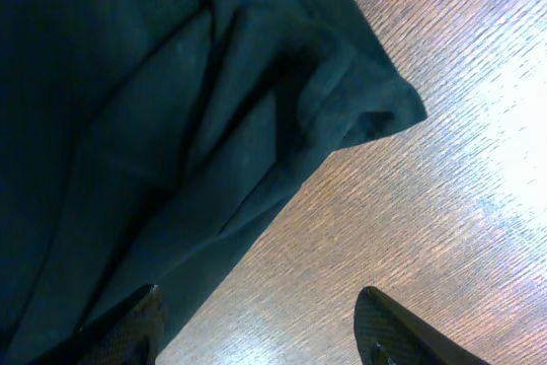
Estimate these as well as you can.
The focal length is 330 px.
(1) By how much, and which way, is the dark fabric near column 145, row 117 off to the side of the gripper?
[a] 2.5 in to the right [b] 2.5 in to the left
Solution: [b]
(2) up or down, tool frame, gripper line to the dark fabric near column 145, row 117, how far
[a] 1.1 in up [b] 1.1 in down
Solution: [a]
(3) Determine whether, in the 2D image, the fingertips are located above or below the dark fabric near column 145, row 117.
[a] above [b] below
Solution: [b]
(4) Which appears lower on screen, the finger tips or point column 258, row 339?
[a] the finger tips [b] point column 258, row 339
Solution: [b]
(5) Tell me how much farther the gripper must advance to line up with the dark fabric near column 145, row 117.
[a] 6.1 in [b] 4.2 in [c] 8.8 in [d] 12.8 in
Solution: [b]
